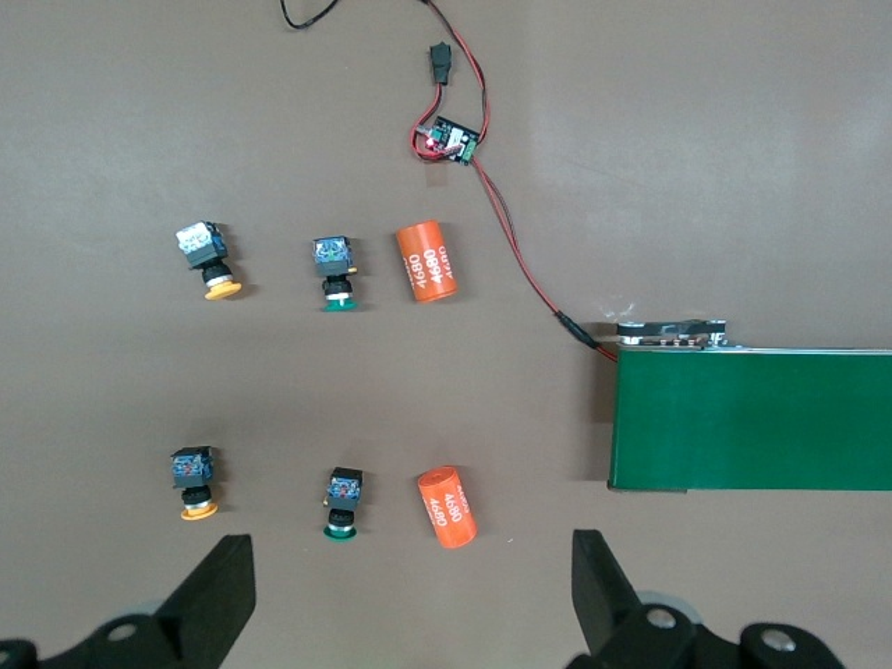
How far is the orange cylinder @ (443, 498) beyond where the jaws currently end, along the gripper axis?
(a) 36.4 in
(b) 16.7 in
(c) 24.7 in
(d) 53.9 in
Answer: (b) 16.7 in
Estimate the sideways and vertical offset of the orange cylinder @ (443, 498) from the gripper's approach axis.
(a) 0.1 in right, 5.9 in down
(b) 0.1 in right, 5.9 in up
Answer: (a) 0.1 in right, 5.9 in down
